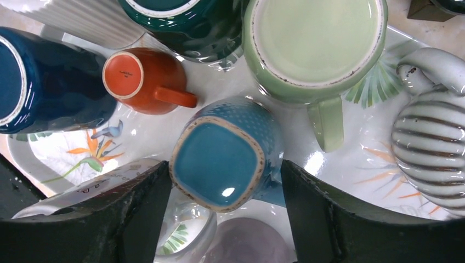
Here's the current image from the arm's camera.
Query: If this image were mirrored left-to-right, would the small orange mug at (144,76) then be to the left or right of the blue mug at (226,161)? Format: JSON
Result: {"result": "right"}
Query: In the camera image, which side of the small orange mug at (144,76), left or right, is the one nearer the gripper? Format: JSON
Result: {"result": "right"}
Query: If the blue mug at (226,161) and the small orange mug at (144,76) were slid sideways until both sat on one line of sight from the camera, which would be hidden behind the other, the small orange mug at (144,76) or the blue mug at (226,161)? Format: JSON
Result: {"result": "the small orange mug"}
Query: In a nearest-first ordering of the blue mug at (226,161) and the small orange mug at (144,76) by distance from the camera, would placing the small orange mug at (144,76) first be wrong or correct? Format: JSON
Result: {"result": "wrong"}
